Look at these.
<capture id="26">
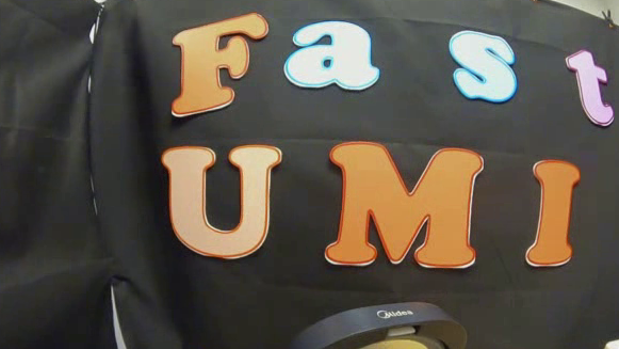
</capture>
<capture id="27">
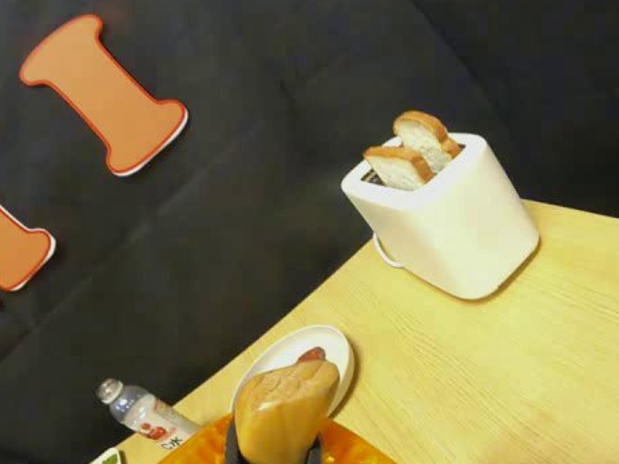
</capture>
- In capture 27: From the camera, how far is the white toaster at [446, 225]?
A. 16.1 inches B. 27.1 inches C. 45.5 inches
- A
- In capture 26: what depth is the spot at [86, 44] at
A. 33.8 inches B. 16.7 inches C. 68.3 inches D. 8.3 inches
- A
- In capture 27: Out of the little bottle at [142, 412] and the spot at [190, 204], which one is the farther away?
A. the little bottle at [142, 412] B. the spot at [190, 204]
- B
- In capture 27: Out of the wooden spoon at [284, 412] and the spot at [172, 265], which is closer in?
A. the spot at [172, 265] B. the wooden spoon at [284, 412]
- B
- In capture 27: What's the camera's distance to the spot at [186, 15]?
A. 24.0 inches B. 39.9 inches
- A
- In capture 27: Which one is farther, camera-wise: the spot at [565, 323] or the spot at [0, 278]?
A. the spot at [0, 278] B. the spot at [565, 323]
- A
